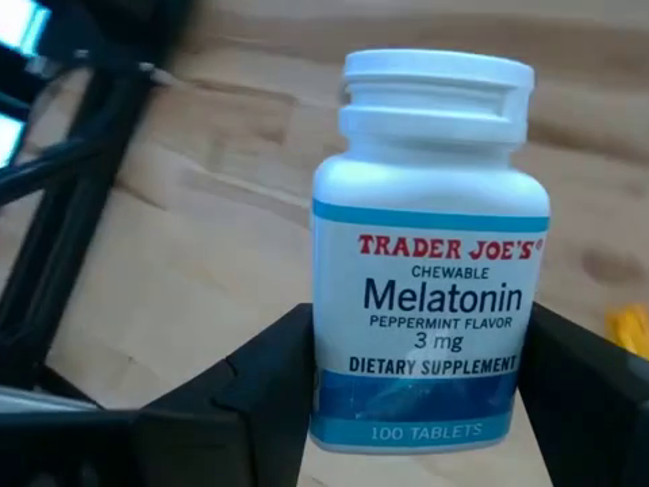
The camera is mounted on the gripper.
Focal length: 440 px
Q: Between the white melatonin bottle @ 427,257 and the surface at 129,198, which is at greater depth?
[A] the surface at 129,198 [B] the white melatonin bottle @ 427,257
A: A
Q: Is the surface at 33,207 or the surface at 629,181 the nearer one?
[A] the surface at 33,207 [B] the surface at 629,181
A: B
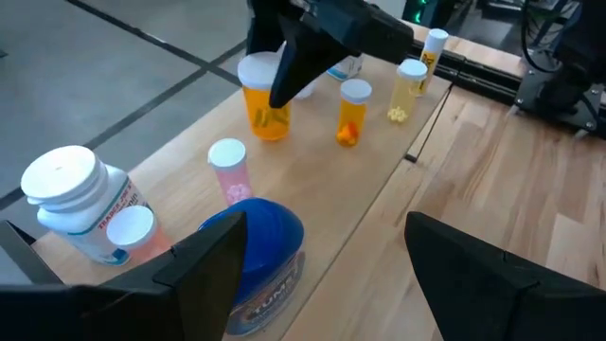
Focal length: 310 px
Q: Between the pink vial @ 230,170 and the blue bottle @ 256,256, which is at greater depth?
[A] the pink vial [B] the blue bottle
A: A
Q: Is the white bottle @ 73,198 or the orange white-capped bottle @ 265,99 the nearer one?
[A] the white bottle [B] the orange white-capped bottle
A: A
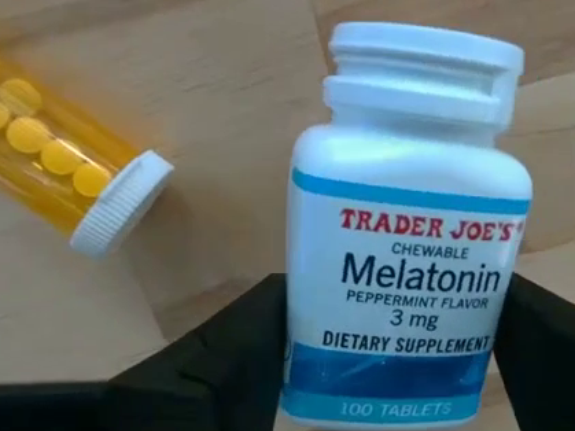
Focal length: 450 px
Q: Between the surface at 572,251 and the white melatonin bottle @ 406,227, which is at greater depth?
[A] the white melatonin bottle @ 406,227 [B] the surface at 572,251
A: B
